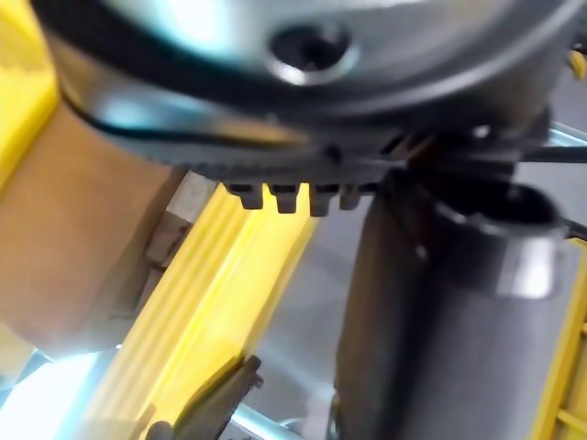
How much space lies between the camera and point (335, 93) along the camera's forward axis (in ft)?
0.141

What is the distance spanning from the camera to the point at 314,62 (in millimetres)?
42

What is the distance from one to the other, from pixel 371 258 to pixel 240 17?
49 millimetres

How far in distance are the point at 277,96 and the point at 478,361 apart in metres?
0.056

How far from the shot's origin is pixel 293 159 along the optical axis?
57 millimetres

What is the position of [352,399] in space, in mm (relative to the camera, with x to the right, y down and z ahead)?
(11, 40, 68)

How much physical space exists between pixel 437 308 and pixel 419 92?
0.035 m

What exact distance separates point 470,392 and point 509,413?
10mm

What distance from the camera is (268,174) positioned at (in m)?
0.073

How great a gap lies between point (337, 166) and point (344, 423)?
6.6 cm

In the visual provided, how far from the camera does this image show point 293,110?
0.045 m

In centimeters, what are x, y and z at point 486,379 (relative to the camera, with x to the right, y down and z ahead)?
(3.2, 2.5, 4.8)

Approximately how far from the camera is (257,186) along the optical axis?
0.377 ft

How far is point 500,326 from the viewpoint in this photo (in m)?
0.045

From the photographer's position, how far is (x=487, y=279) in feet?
0.140

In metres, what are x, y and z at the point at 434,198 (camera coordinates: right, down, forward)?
(0.022, -0.006, 0.048)

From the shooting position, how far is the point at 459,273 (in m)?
0.044
